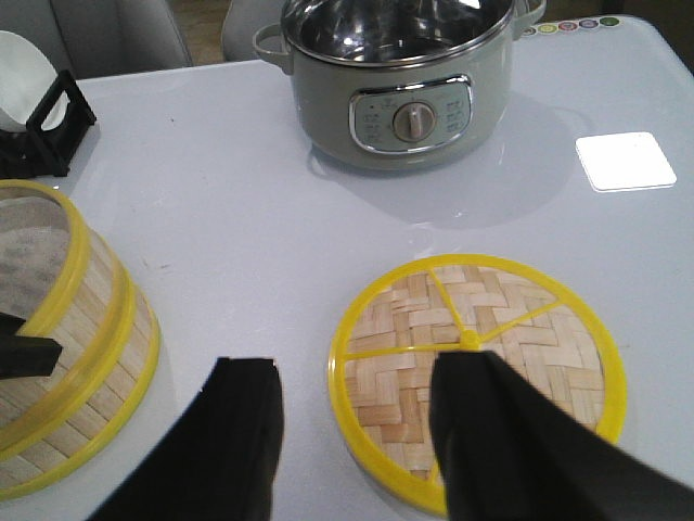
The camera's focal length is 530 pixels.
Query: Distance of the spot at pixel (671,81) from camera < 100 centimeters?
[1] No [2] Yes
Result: 2
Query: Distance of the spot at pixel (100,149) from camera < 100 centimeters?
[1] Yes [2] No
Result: 1
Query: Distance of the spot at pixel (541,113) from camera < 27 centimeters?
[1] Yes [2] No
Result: 2
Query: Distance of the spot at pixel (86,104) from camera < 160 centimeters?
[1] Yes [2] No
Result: 1
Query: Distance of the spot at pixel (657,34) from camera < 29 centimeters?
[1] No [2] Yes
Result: 1
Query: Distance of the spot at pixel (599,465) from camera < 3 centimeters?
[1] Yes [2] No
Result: 2
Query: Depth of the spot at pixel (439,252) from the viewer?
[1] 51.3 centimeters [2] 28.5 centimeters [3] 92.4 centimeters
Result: 1
